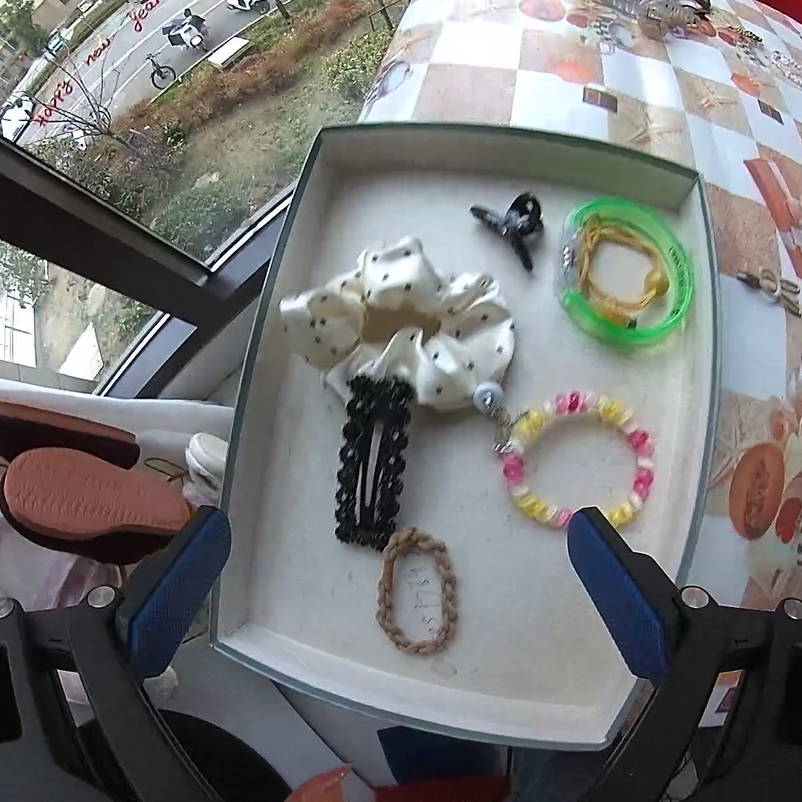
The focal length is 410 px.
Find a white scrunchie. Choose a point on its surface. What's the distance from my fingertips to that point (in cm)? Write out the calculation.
Where the fingertips would meet: pixel (398, 499), depth ≈ 13.1 cm
White scrunchie: pixel (473, 344), depth ≈ 18.1 cm
Forward = object depth - fingertip depth = 18.1 - 13.1 = 5.0 cm
Right of the fingertips ≈ 3.4 cm
Down from the fingertips ≈ -5.6 cm
Straight-line distance = sqrt(forward^2 + right^2 + down^2) = sqrt(5.0^2 + 3.4^2 + (-5.6)^2) = 8.2 cm
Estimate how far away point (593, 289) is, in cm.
17.6
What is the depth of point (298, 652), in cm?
18.9
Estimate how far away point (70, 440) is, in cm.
36.5
